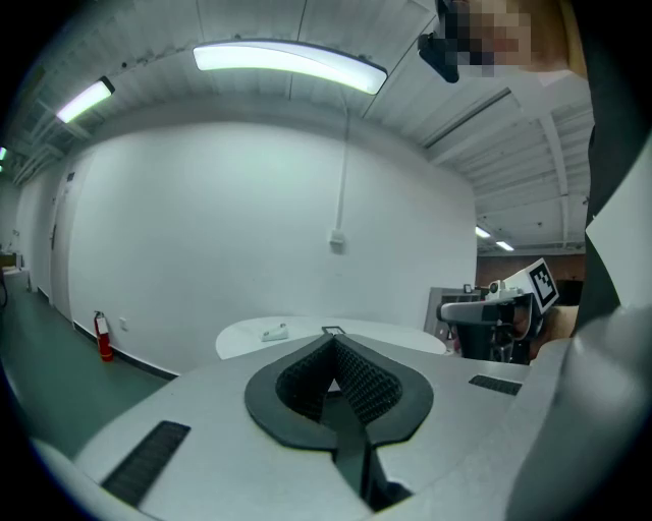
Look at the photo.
Looking through the camera, the point at <348, 149> is about 42.0 inches away.
The distance from the point at <348, 149> to the point at <231, 351> is 58.3 inches.
The distance separating the point at <457, 178> and the point at <369, 136> is roughly 49.7 inches.
From the lens, the point at <357, 240> is about 42.8 inches away.
In this photo, of the point at <396, 341> and the point at <457, 178>, the more distant one is the point at <457, 178>.
The camera is separated from the point at <207, 151> by 32.2 inches.
